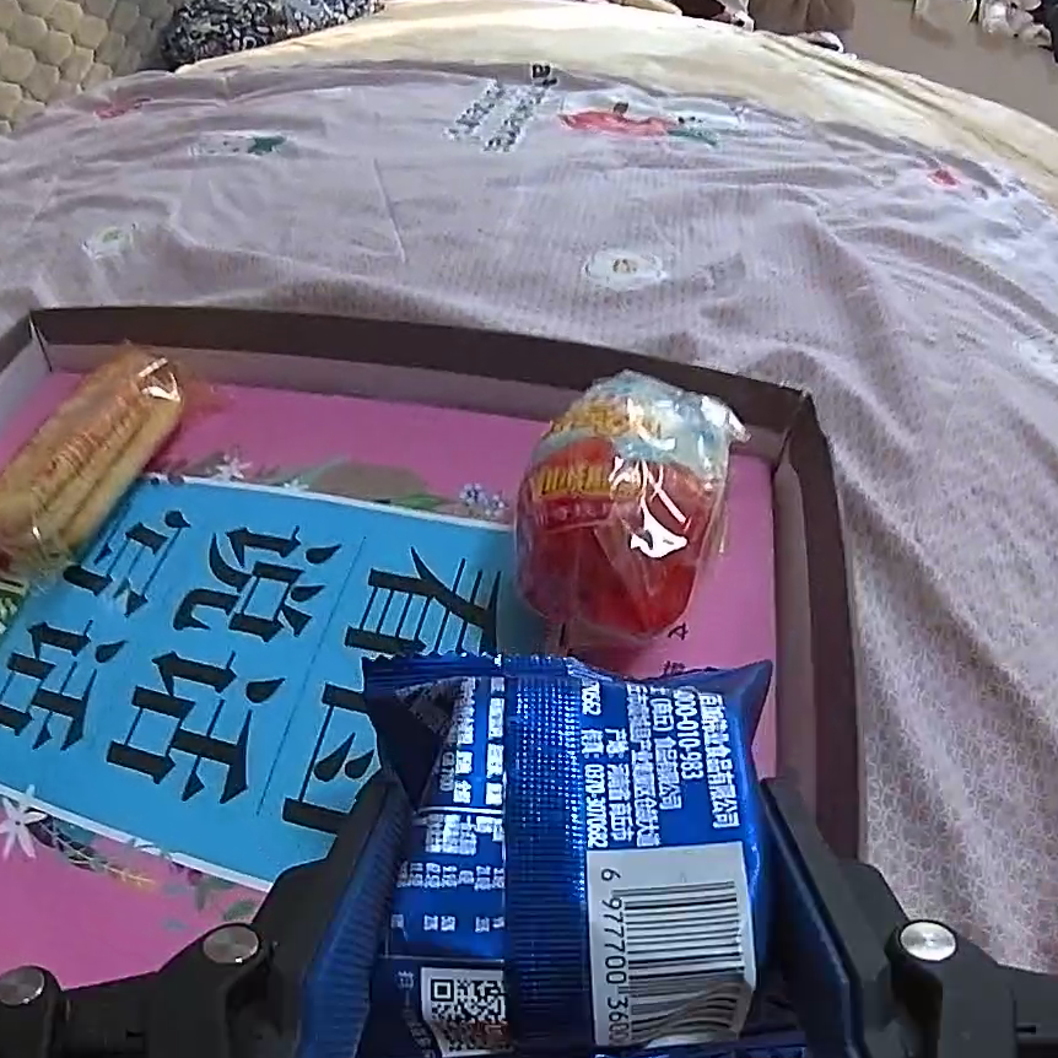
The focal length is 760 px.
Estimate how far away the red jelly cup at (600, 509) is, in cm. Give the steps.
Real size ≈ 4.8 cm
Edges: (521, 484), (718, 547)
Apparent size = √((718 − 521)² + (547 − 484)²) = 207 px
Distance = focal length × real size / apparent size = 760 × 4.8 / 207 = 17.6 cm
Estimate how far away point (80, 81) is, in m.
0.612
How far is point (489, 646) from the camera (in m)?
0.192
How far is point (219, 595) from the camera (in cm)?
19.2
